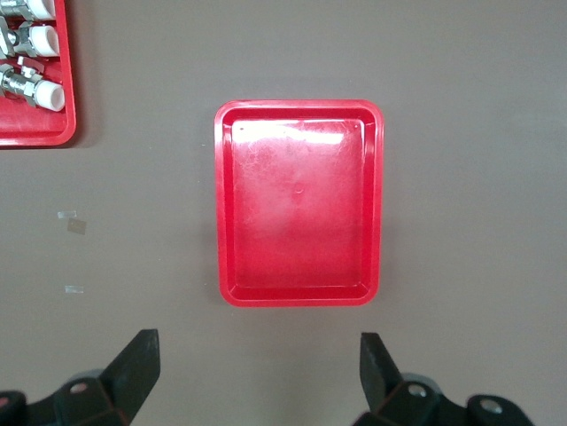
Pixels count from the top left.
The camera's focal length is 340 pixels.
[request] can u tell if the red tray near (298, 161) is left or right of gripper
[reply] right
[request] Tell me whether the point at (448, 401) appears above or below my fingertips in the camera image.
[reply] below
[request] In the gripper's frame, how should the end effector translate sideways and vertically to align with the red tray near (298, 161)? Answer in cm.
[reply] right by 3.5, then up by 9.8
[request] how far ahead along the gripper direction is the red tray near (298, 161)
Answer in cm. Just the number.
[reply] 41.5
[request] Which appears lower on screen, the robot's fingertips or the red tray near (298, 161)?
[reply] the robot's fingertips
